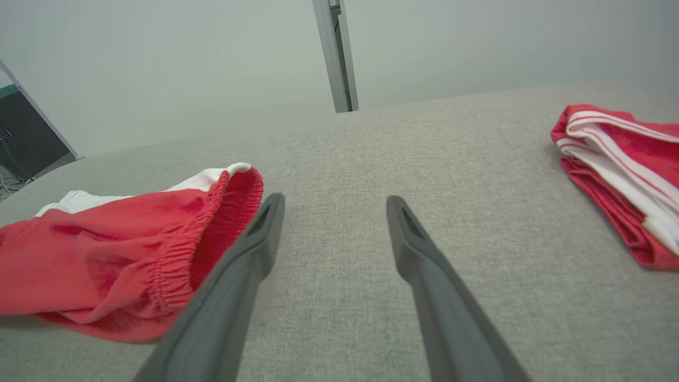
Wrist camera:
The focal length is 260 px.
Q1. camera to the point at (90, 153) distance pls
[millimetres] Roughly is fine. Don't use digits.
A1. eight hundred seventy-four millimetres

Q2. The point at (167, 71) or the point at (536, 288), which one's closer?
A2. the point at (536, 288)

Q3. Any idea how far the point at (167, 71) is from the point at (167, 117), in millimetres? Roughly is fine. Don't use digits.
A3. one hundred forty-one millimetres

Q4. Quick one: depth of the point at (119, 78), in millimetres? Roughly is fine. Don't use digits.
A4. six hundred ninety-one millimetres

